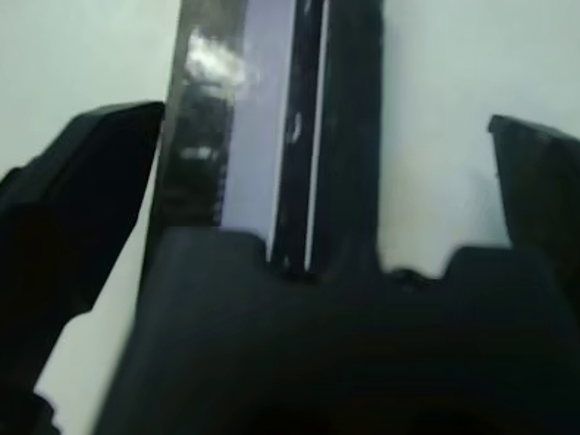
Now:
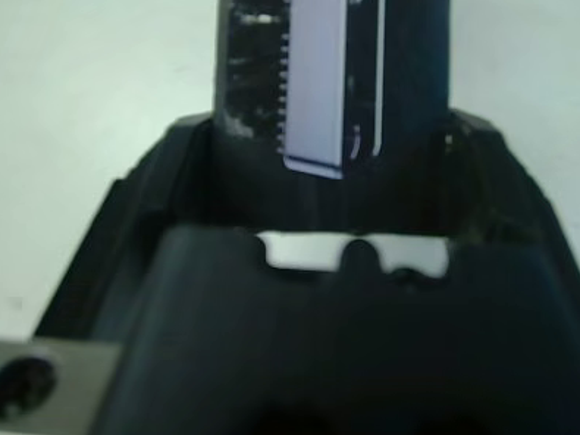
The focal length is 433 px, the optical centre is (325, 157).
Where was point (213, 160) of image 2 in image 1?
moved
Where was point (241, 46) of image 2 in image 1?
moved
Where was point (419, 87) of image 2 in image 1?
moved
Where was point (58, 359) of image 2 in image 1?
moved
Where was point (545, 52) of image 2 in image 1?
out of view
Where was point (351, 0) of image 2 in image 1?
moved
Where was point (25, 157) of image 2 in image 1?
out of view
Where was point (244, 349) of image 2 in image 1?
on the gripper
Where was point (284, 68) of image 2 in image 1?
moved
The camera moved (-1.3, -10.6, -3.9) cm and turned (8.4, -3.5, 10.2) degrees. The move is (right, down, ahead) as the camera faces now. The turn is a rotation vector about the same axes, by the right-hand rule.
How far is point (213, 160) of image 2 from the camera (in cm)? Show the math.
Same point in image 1: it moved, so can't triangulate
Estimated depth ≈ 10.1 cm
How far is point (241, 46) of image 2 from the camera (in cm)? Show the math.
Same point in image 1: it moved, so can't triangulate
Estimated depth ≈ 10.1 cm
